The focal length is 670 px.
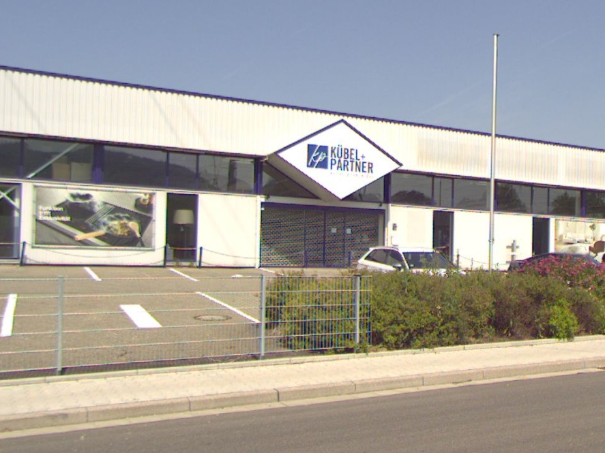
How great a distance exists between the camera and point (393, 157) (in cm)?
2895

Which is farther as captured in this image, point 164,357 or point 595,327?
point 595,327

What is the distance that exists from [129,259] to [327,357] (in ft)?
60.3

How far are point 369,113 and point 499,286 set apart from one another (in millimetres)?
19255

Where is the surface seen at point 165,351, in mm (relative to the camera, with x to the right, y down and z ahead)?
(-1889, 1703, 9936)

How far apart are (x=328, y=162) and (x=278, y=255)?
452 cm

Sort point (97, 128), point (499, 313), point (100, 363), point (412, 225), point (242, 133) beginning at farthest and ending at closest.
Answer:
point (412, 225)
point (242, 133)
point (97, 128)
point (499, 313)
point (100, 363)

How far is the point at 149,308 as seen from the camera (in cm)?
1424

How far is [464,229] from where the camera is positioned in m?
31.9

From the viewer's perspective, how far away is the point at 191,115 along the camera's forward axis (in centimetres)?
2700

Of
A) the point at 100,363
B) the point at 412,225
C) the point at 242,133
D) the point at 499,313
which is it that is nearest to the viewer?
the point at 100,363

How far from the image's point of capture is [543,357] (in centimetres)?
965

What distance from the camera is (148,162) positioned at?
38.1 metres

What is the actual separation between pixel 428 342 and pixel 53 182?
19.0 metres

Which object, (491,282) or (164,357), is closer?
(164,357)

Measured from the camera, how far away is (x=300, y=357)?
950 centimetres

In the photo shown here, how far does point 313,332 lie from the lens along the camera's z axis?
34.0ft

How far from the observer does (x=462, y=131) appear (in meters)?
31.3

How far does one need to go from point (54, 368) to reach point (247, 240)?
64.3 ft

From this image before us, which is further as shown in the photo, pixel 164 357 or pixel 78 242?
pixel 78 242

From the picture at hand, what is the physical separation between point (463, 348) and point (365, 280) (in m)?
1.90

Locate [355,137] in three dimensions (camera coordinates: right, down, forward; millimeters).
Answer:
(2276, -3566, 28315)

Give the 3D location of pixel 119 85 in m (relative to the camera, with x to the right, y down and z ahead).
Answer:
(-6.53, -4.94, 26.16)
